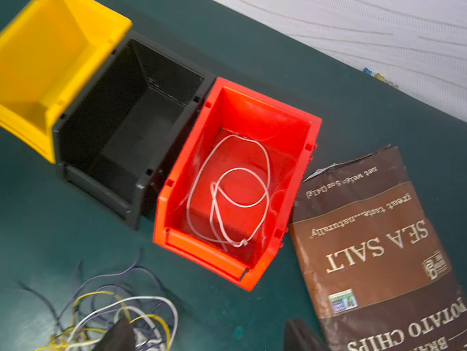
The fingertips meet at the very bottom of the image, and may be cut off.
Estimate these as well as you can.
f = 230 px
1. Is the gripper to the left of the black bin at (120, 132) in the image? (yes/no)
no
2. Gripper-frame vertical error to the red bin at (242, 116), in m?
up: 0.047 metres
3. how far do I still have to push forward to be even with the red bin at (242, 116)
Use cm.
~23.6 centimetres
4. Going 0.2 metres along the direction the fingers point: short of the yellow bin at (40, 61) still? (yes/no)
yes
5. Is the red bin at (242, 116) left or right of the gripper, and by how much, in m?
right: 0.042 metres
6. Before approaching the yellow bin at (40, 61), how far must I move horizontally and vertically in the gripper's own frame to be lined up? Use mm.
left: 221 millimetres, up: 106 millimetres
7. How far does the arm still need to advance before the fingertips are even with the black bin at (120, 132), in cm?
~26.8 centimetres
